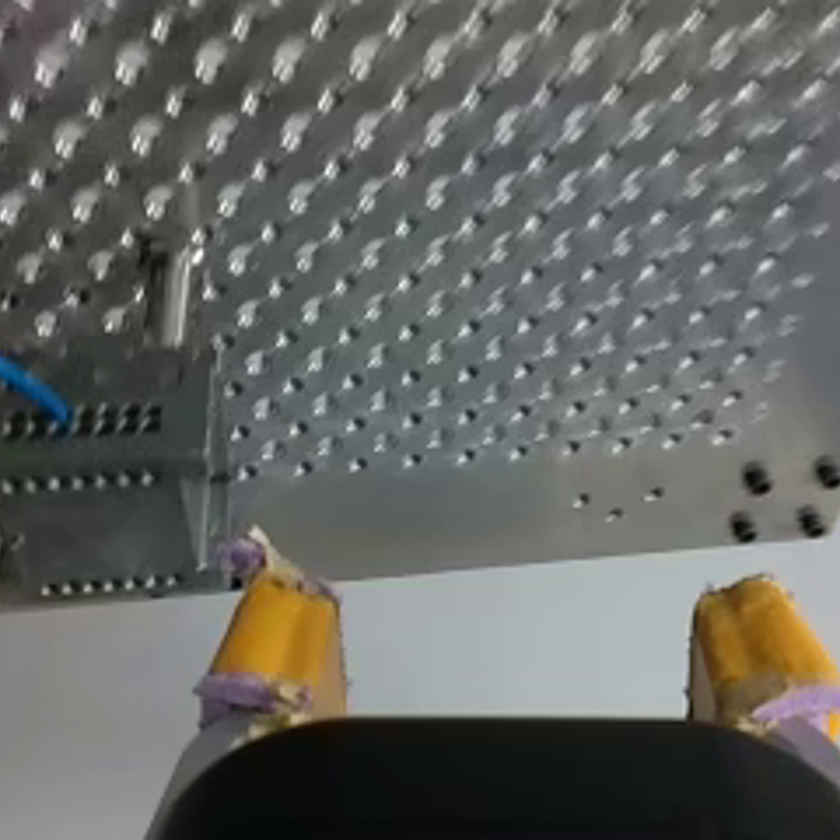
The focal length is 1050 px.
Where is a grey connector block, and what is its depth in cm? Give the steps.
Location: (99, 484)
Edge pixels: (81, 341), (92, 592)
Size in pixels = √((92 − 81)² + (592 − 341)²) = 251 px
True size ≈ 5.1 cm
Depth = focal length × true size ÷ size in pixels = 1050 × 5.1 ÷ 251 = 21.3 cm
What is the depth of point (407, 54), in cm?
28.3
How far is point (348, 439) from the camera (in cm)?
37.9
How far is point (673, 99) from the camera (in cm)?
30.3
